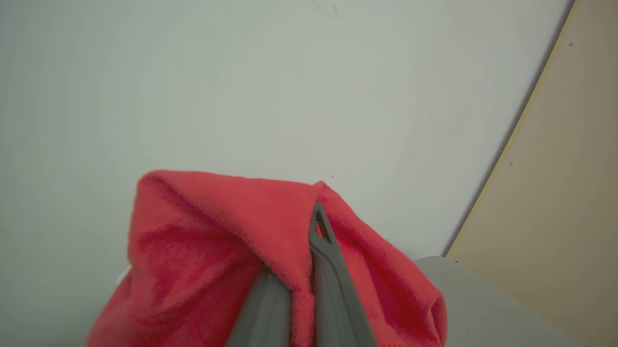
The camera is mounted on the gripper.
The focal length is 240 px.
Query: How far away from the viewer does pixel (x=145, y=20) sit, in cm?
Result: Estimated at 28.7 cm.
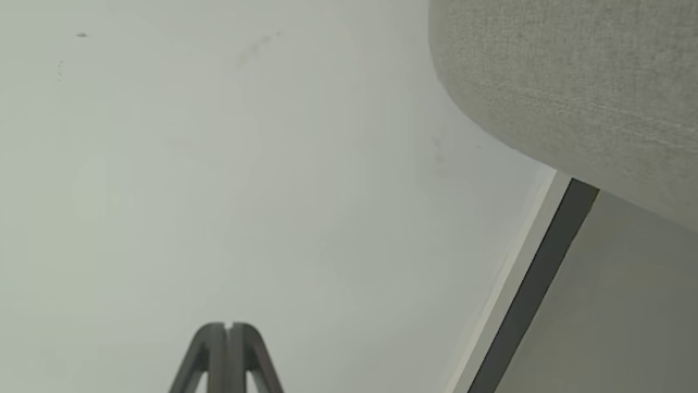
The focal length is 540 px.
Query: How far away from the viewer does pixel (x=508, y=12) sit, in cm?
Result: Estimated at 32.6 cm.
